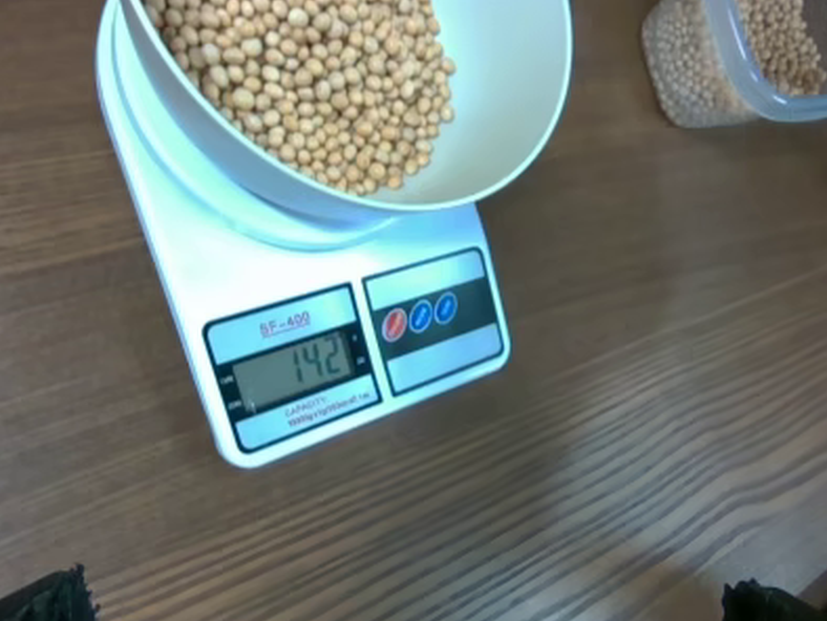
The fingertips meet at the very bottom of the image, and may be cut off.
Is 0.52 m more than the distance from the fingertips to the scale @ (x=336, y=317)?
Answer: yes
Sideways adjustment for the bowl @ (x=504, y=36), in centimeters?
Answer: 3.3 cm to the right to line up with the bowl @ (x=504, y=36).
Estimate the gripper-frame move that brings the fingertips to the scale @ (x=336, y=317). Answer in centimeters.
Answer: The fingertips will meet the scale @ (x=336, y=317) after a gripper-frame move of 3.8 cm to the left, 3.6 cm down and 20.4 cm forward.
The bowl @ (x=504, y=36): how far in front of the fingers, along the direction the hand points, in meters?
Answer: I'd say 0.248 m.
